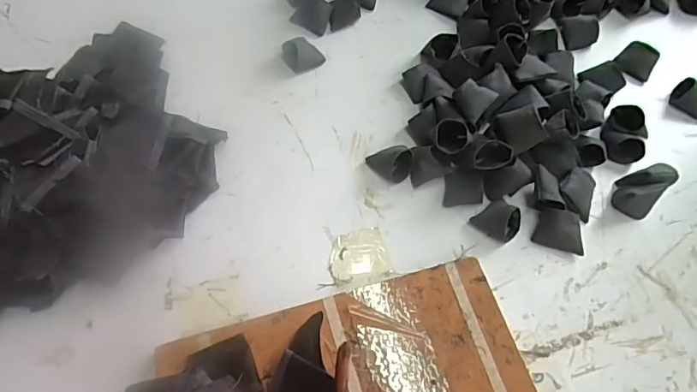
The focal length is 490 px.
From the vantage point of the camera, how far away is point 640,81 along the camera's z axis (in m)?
0.56

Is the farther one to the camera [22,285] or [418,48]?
[418,48]

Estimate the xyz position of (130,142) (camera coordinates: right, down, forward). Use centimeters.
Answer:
(-17.6, -4.3, 39.5)

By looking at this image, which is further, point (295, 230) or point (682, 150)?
point (682, 150)

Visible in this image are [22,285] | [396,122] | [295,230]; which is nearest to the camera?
[22,285]

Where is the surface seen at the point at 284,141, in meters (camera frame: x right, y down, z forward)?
(-0.064, -0.054, 0.489)

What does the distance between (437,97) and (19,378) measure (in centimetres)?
42.9

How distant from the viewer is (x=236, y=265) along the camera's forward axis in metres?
0.43

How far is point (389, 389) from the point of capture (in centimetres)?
37.1

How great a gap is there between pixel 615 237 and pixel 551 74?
0.17 m

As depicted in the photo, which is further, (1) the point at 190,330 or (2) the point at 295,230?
(2) the point at 295,230

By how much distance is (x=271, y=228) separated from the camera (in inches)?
17.56

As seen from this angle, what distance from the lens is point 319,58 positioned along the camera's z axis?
53.7 centimetres

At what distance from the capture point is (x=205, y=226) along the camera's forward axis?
1.440 feet

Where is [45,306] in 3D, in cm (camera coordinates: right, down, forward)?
(-24.6, 9.0, 39.8)

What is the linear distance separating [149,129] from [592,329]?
410 millimetres

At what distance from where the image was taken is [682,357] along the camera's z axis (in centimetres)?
41.0

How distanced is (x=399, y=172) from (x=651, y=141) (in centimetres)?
28.3

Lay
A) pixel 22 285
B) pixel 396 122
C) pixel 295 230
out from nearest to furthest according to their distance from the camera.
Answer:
pixel 22 285, pixel 295 230, pixel 396 122

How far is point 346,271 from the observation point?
0.43 meters

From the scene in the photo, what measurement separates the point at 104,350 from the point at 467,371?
11.25 inches

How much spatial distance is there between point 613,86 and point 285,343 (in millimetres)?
432

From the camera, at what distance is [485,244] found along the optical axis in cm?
44.7
